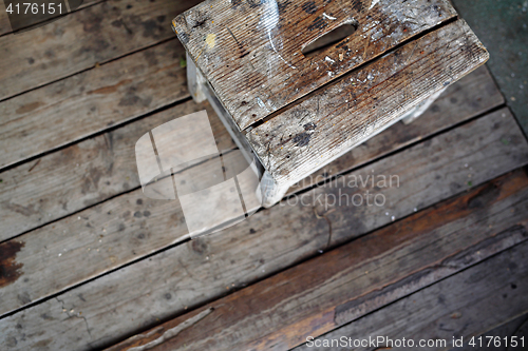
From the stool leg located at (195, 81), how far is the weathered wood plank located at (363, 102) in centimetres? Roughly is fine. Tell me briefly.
roughly 34 cm
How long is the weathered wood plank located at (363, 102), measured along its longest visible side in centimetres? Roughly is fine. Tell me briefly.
38 cm end to end.
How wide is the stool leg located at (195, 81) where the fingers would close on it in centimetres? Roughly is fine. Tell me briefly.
3 cm
